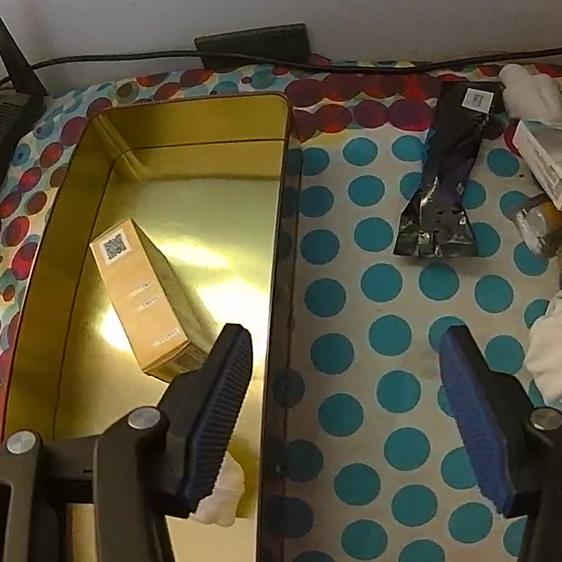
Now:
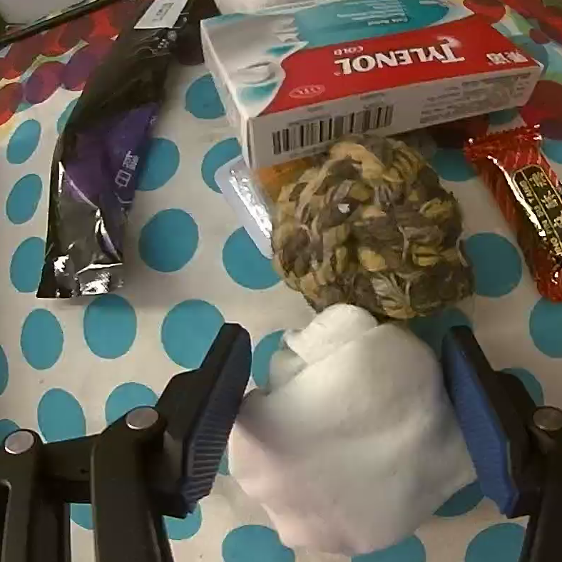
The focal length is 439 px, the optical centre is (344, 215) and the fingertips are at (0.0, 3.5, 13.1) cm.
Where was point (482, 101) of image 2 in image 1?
out of view
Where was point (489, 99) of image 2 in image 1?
out of view
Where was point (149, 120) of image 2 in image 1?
[470, 167]
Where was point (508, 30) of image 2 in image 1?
out of view
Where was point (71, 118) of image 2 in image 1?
[429, 153]
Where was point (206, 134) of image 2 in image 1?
[502, 185]
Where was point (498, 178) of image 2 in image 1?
out of view
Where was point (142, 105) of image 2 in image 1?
[470, 158]
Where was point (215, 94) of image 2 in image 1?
[505, 161]
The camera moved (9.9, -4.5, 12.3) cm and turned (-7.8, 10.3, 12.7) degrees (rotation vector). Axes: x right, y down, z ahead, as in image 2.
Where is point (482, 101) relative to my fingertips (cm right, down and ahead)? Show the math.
Match in image 1: out of view, so can't triangulate
Depth ≈ 14.0 cm
Right of the camera ≈ 4.7 cm
Down from the camera ≈ -3.9 cm
Offset = (right, down, depth) − fingertips = (4.7, -3.9, 14.0) − (0.0, 3.5, 13.1) = (4.7, -7.4, 0.9) cm
Is that point where the fingertips would close? no
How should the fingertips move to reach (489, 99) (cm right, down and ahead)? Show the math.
Match in image 1: out of view, so can't triangulate
Depth ≈ 14.0 cm
Right of the camera ≈ 4.9 cm
Down from the camera ≈ -3.9 cm
Offset = (right, down, depth) − fingertips = (4.9, -3.9, 14.0) − (0.0, 3.5, 13.1) = (4.9, -7.4, 0.9) cm
Is that point where the fingertips would close? no
